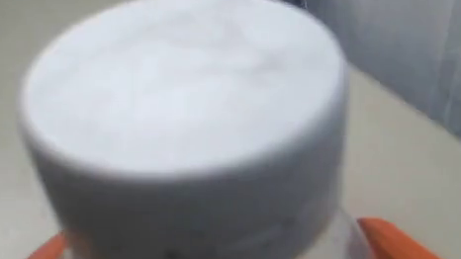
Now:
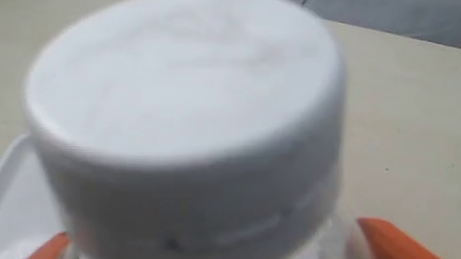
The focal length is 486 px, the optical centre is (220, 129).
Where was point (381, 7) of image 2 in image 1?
out of view
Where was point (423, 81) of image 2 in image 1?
out of view
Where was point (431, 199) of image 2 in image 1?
out of view
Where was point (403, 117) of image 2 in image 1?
out of view
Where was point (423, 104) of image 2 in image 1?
out of view
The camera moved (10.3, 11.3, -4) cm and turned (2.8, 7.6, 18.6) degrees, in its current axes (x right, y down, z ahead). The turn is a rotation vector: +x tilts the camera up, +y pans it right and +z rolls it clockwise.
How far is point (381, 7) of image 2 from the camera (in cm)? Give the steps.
Match in image 1: out of view, so can't triangulate
Estimated depth ≈ 58.8 cm
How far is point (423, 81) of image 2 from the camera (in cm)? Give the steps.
Match in image 1: out of view, so can't triangulate
Estimated depth ≈ 49.1 cm
